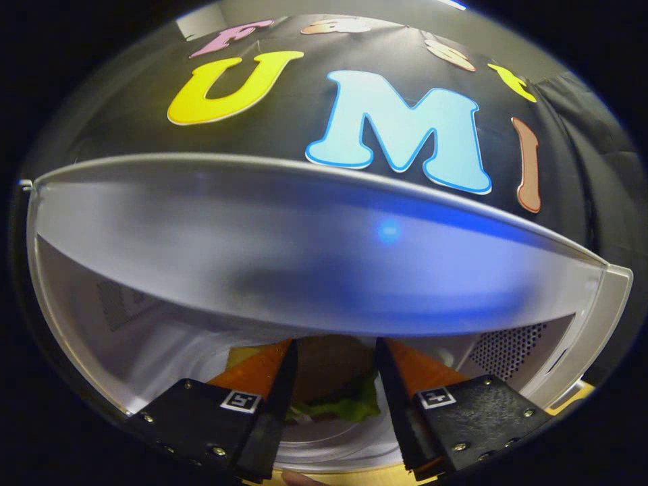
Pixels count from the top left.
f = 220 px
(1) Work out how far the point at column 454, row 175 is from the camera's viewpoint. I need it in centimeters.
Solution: About 33.1 centimeters from the camera.
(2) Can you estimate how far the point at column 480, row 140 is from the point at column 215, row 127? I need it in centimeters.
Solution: Around 52.7 centimeters.
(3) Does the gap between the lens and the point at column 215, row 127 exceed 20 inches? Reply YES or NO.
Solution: NO
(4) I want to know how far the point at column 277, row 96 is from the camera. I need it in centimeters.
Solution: Somewhere near 33.0 centimeters.
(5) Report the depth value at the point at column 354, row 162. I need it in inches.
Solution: Somewhere near 13.3 inches.
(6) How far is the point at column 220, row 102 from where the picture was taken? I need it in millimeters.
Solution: 325 millimeters or so.
